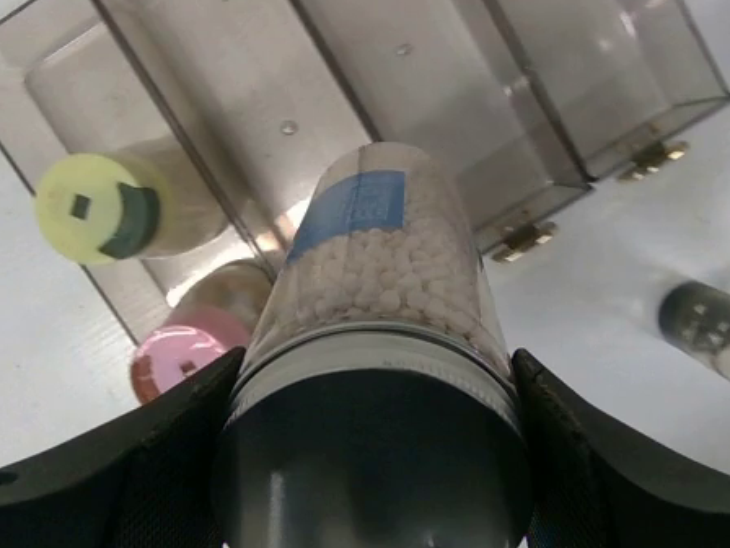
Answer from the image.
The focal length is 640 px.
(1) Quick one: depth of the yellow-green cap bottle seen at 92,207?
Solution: about 268 millimetres
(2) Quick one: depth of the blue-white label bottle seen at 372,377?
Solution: about 101 millimetres
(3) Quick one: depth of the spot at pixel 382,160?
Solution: about 216 millimetres
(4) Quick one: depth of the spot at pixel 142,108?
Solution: about 369 millimetres
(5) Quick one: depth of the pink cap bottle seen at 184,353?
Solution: about 277 millimetres
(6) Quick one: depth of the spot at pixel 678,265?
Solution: about 373 millimetres
